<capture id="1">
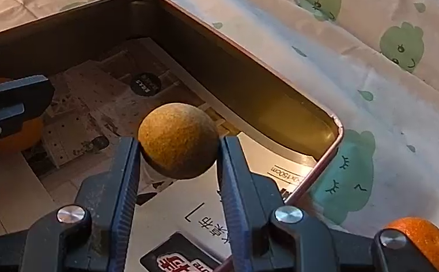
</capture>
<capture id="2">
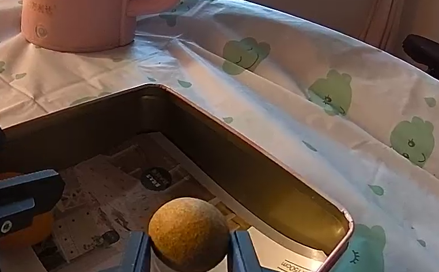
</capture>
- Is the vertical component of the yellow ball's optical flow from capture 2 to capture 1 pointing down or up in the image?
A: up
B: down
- A
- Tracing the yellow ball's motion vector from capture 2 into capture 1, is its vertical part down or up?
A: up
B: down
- A
